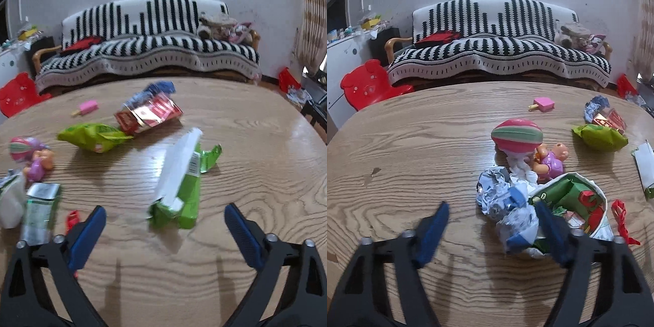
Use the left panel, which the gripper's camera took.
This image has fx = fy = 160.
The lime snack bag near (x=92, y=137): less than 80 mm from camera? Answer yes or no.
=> no
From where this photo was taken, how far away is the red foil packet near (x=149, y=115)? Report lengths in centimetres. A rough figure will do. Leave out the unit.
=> 23
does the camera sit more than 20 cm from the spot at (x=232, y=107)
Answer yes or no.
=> yes
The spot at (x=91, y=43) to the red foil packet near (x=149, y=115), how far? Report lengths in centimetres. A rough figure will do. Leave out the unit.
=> 118
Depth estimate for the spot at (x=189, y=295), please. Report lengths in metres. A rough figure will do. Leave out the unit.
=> 0.11
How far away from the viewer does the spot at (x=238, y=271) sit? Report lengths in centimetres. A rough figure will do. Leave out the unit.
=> 12
